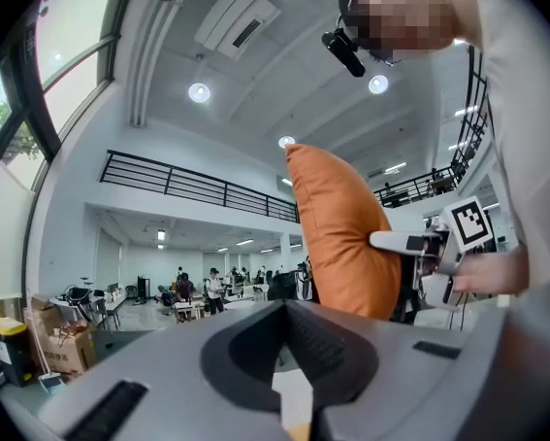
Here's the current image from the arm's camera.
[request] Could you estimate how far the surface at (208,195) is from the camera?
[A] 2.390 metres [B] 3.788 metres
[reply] B
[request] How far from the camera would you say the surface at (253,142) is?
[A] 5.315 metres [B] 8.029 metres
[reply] A
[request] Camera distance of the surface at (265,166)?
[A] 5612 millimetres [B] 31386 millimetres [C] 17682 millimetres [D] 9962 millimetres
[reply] A
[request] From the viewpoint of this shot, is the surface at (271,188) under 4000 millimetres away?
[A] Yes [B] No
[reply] B
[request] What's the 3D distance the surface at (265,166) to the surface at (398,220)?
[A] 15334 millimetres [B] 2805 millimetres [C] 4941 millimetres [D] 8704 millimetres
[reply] C
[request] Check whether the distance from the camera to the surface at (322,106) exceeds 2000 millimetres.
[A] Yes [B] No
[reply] A
